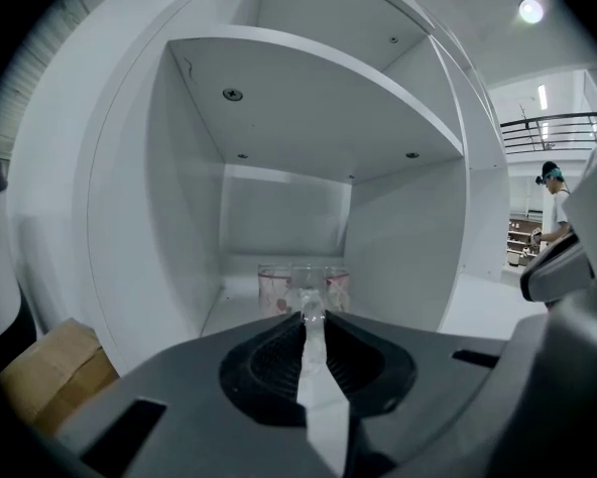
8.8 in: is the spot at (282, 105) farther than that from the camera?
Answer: No.
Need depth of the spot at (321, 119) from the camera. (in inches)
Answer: About 4.2 in.
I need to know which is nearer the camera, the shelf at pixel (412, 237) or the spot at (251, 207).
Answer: The shelf at pixel (412, 237).
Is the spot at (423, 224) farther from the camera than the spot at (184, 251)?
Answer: Yes.
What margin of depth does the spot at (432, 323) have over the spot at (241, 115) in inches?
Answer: About 0.8 in.
